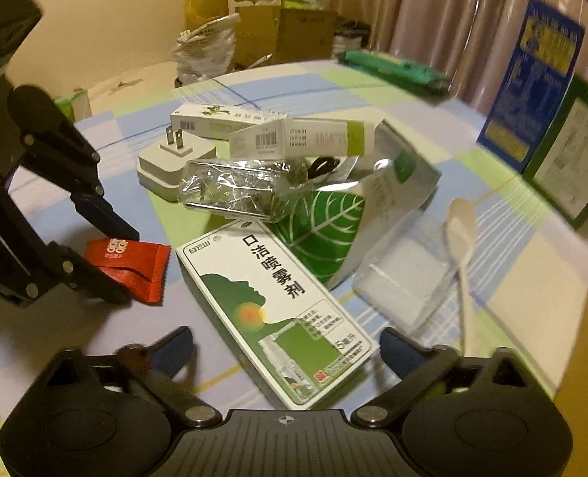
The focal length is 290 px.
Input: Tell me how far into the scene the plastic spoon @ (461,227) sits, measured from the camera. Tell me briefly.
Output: Somewhere near 9.2in.
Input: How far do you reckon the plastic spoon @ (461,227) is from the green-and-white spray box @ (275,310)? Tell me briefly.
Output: It comes to 7.4in.
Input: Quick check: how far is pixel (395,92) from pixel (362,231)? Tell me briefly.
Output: They're about 15.9in apart.
